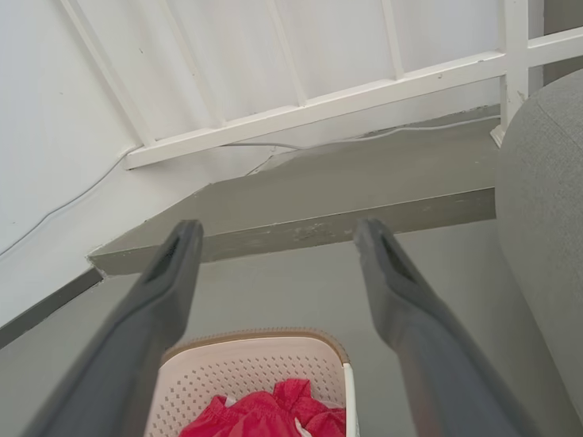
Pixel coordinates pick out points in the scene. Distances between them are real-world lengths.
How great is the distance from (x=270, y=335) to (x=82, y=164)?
0.629 m

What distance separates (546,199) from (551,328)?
0.403 feet

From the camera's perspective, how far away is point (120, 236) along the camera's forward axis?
970 millimetres

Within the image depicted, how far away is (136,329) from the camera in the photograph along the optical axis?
7.3cm

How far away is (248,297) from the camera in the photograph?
2.480 ft

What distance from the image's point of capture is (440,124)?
901mm

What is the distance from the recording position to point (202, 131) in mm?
854

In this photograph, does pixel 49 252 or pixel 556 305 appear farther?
pixel 49 252

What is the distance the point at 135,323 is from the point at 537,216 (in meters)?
0.401

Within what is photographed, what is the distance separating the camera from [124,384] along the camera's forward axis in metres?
0.065

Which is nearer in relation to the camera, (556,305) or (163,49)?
(556,305)

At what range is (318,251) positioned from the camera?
79.7cm

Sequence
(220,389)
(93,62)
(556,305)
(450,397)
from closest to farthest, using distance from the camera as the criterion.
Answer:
(450,397) → (556,305) → (220,389) → (93,62)

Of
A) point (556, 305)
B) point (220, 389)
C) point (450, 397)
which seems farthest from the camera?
point (220, 389)

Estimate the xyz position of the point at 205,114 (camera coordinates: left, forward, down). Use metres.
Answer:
(0.219, 0.971, -0.265)

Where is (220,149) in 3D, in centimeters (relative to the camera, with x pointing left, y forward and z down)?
(18.8, 102.9, -18.5)

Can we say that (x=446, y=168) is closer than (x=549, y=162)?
No

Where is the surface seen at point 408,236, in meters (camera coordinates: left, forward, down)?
(-0.219, 0.748, 0.034)

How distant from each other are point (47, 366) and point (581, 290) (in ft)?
2.954

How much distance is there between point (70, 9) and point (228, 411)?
761mm

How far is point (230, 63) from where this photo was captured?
34.50 inches

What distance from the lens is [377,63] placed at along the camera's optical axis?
81.9 cm

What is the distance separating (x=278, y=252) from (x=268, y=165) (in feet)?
0.970
